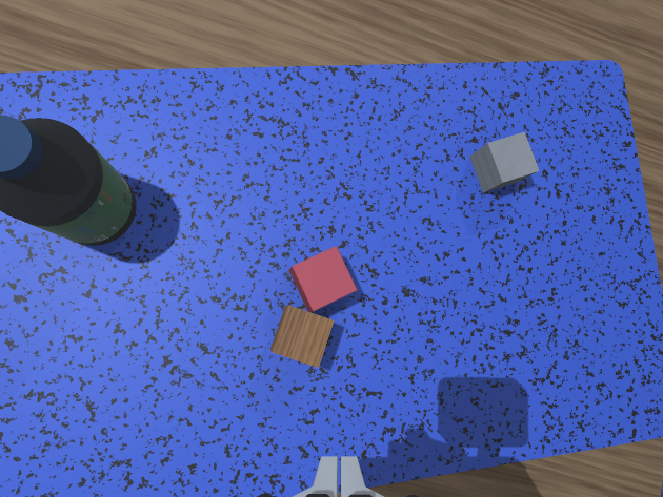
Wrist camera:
Tell me how far it is between the block located at (301, 335) and the surface at (598, 263). (Unit: inches) Number only.
=> 11
Okay, the surface at (544, 87) versus the bottle located at (60, 182): which one's closer to the camera?
=> bottle located at (60, 182)
Is the surface at (140, 98) more distant from the camera than 8 inches?
=> yes
